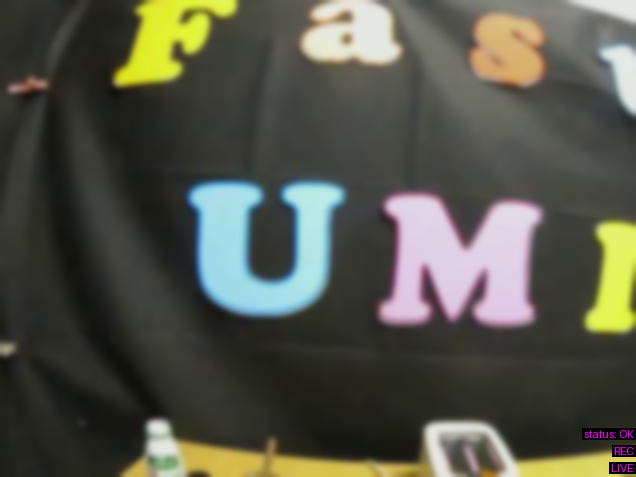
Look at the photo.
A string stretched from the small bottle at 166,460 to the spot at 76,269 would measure 635 millimetres.
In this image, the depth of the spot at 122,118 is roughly 995 millimetres.
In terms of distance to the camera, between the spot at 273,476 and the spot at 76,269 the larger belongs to the spot at 76,269.
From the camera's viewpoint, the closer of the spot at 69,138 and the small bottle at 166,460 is the small bottle at 166,460.
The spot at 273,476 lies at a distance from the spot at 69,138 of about 1047 millimetres.
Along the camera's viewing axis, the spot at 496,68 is 948 millimetres out.
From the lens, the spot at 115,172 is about 981 millimetres away.
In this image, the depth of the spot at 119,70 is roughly 1013 millimetres.
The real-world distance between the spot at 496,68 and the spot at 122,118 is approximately 955 millimetres.
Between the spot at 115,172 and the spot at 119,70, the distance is 346 millimetres.
